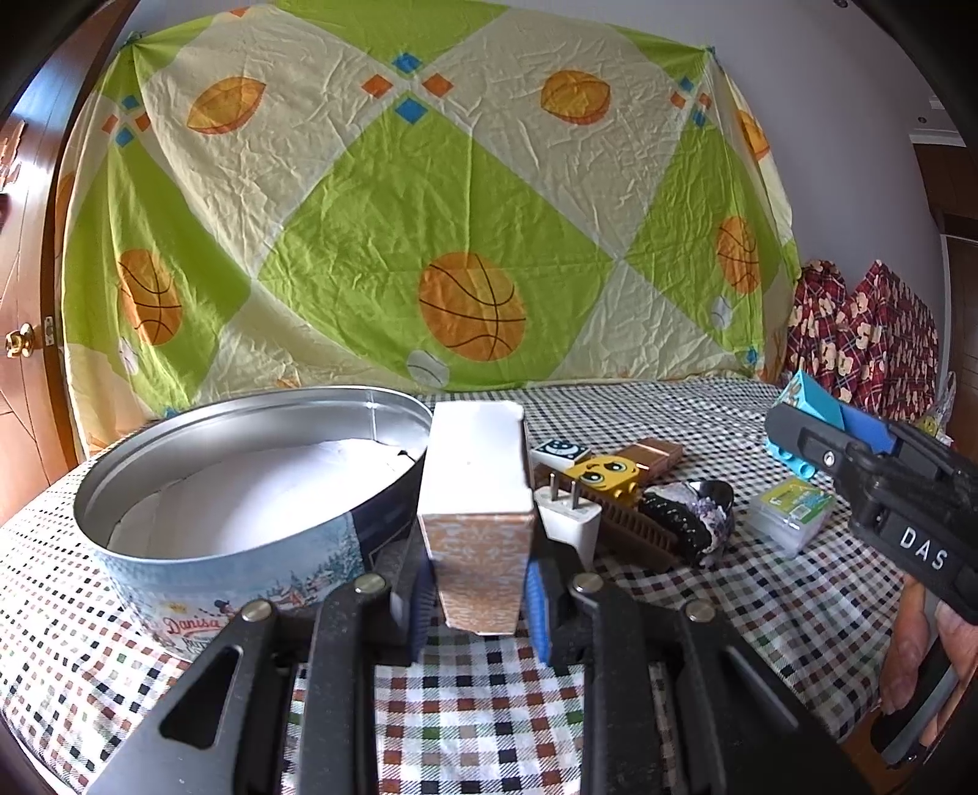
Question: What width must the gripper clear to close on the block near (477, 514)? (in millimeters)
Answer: 25 mm.

